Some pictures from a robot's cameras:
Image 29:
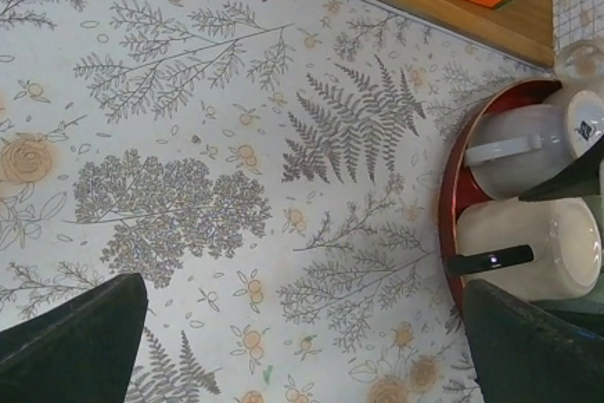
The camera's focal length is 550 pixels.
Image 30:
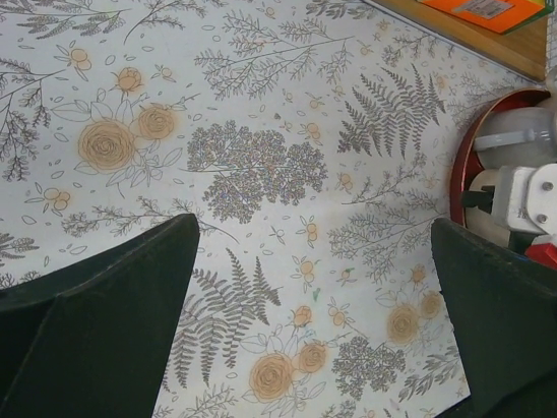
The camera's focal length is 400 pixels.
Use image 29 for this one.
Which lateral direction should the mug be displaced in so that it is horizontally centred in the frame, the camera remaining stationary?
left

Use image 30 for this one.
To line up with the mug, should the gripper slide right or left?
right

